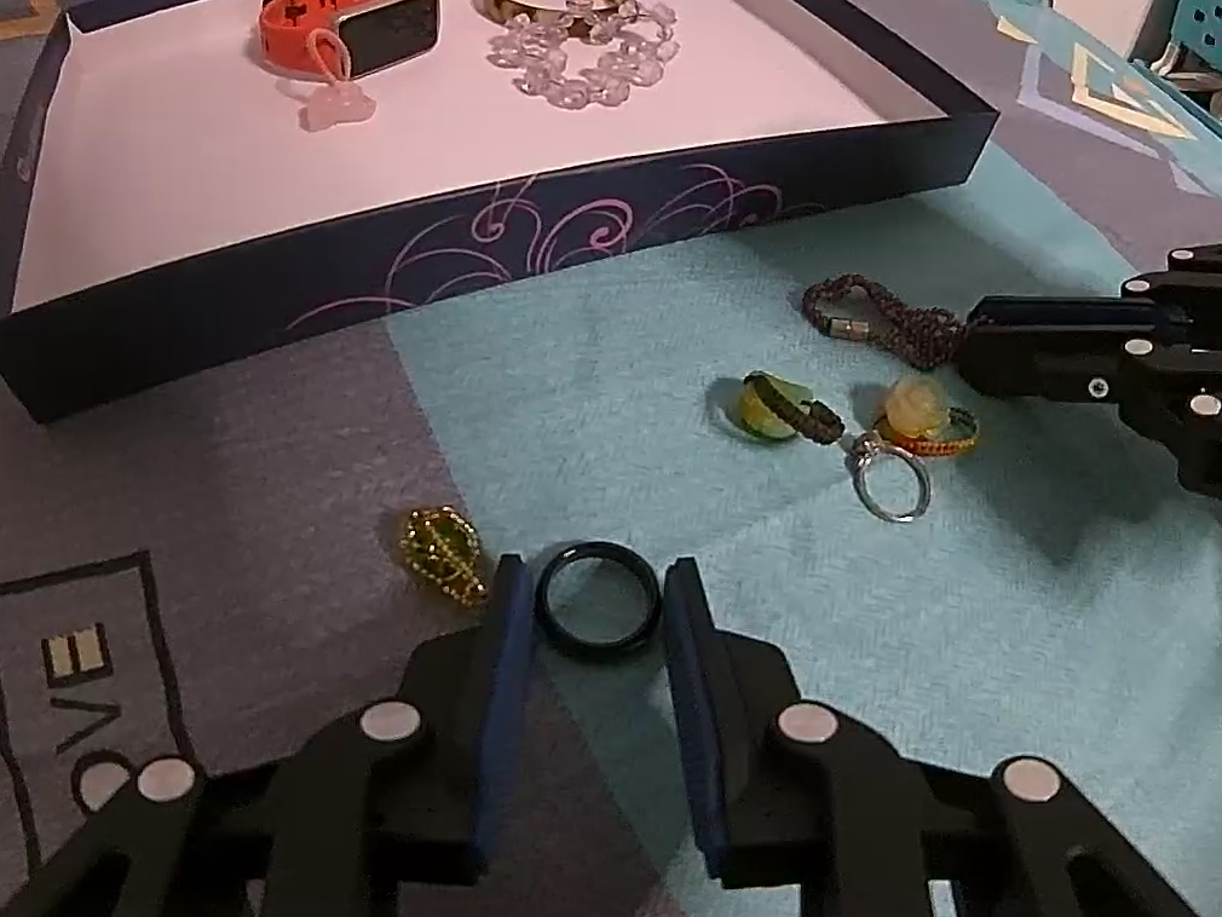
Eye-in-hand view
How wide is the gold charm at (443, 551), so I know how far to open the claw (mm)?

Somewhere near 15 mm.

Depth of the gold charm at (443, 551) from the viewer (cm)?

The depth is 12.6 cm.

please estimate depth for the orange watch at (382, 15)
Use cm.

Approximately 21.3 cm.

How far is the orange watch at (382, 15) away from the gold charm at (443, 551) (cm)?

~17.9 cm

